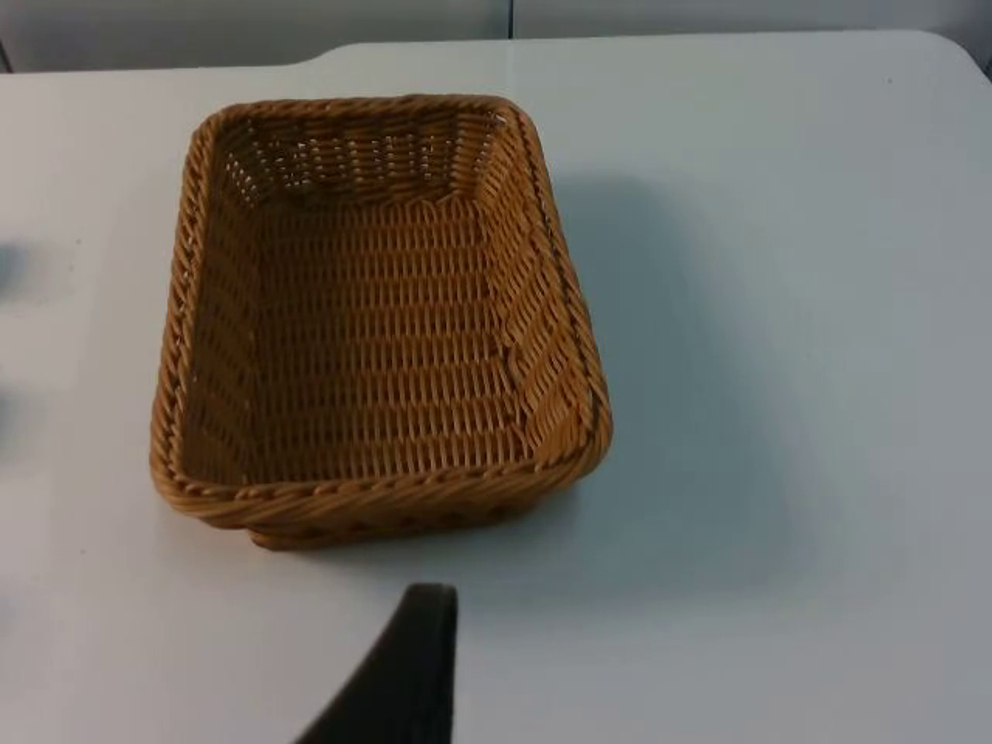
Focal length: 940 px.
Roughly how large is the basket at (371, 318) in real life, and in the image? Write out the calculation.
True size ≈ 19.8 cm
Edge pixels: (165, 330), (588, 313)
Size in pixels = sqrt((588 - 165)^2 + (330 - 313)^2) = 423 px
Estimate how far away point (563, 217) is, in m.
0.60
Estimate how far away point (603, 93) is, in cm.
69.5
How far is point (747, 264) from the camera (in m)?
0.57
